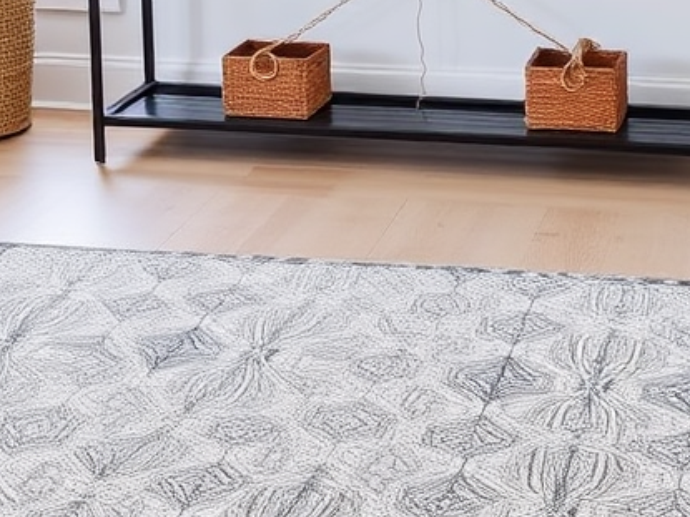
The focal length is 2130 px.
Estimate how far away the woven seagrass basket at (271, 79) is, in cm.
496.9
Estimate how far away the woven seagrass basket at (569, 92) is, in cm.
472.7
